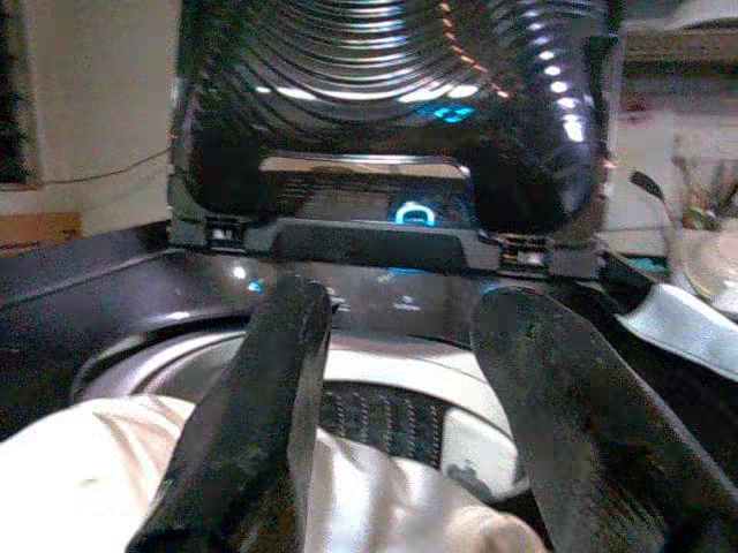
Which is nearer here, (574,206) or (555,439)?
(555,439)

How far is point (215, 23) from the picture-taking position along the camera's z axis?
1.670 ft

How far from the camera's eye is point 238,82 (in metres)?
0.50

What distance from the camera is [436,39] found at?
1.479ft

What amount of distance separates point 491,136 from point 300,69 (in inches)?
8.15

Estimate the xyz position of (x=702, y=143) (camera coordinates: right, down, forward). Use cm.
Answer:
(79.0, -30.3, 109.3)

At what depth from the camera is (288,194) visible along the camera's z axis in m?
0.52

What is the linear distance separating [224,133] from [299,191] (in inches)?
4.06

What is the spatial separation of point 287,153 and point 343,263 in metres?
0.13

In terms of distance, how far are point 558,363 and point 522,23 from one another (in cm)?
45.6

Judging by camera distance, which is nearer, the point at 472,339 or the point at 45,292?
the point at 472,339

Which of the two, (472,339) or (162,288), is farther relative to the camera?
(162,288)

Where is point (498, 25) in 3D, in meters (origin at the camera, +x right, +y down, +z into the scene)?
(0.123, -0.233, 0.439)

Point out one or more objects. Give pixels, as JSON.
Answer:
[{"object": "white cloth", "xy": [105, 472]}]

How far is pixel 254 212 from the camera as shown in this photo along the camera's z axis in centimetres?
53.3

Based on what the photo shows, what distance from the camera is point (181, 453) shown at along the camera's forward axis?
2.41 inches

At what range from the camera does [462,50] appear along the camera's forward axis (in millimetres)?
445

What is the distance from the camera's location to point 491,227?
0.47m
